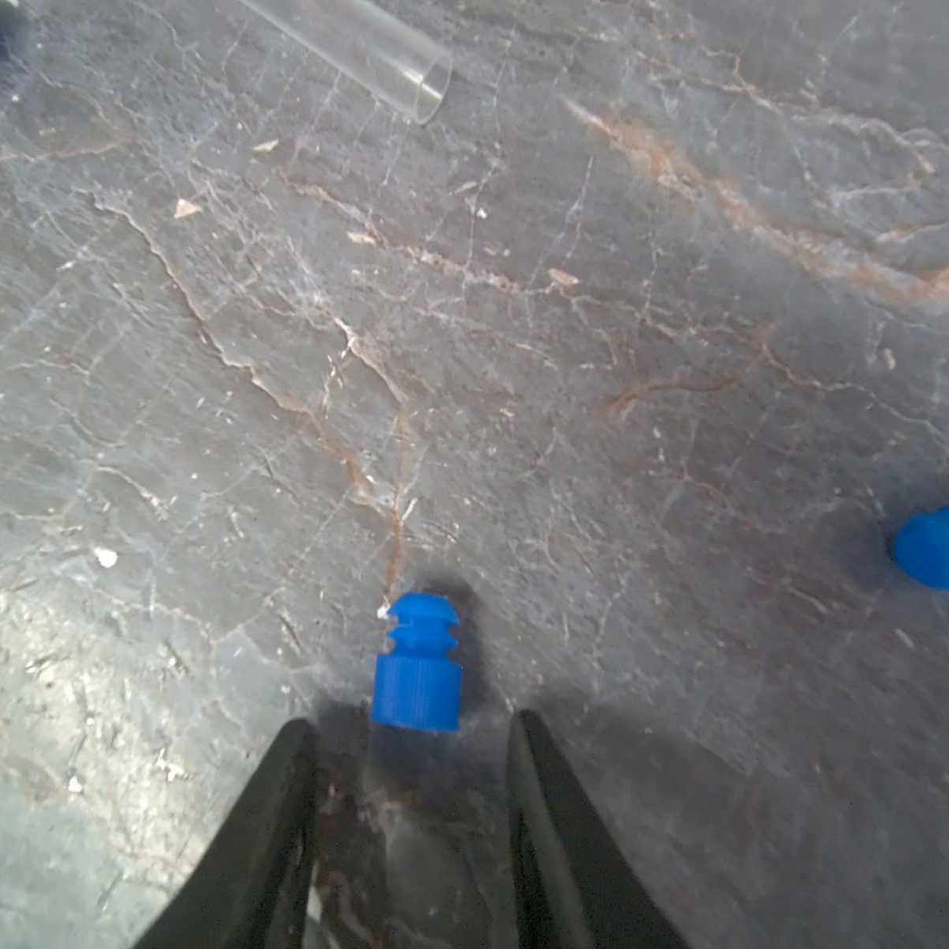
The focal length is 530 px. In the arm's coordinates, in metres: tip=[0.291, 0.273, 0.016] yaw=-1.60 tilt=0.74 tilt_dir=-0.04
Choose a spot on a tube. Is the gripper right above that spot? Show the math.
Tube: at (377, 51)
Going straight down, the gripper lands at: (407, 755)
Gap right in the image ≈ -0.009 m
Gap up in the image ≈ 0.154 m
Image right, in the arm's axes = (cos(yaw), sin(yaw)) = (cos(-1.60), sin(-1.60)) = (-0.029, -1.000)
Image up, in the arm's axes = (-sin(yaw), cos(yaw)) = (1.000, -0.029)
Move = gap right × image right + gap up × image up = -0.009 × (-0.029, -1.000) + 0.154 × (1.000, -0.029) = (0.154, 0.005) m
Target = tip + move = (0.291, 0.273) + (0.154, 0.005) = (0.445, 0.278) m
Length of the move = √(0.154² + 0.005²) = 0.154 m
Lined up (within 0.02 m)? 0.154 ≥ 0.02, so no
